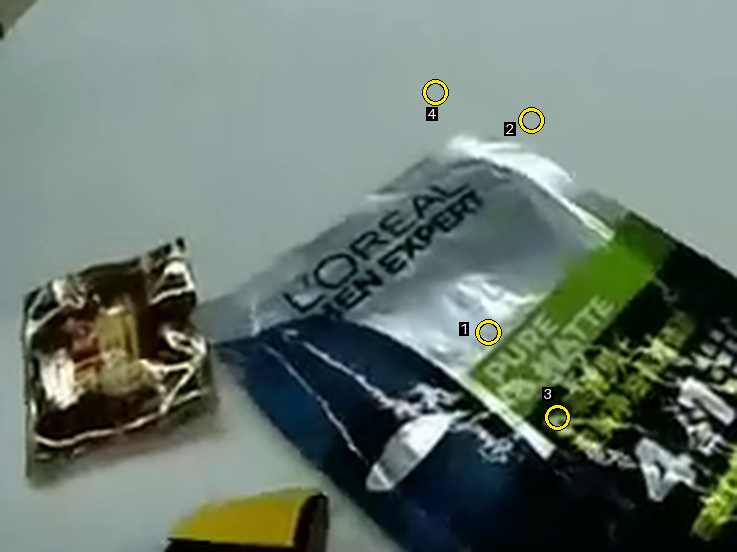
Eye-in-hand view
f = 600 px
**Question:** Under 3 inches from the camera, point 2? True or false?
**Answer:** false

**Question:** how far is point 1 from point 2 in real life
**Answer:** approx. 3.7 inches

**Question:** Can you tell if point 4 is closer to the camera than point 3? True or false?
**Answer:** false

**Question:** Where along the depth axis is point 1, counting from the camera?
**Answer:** approx. 6.1 inches

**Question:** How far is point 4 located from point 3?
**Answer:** approx. 5.5 inches

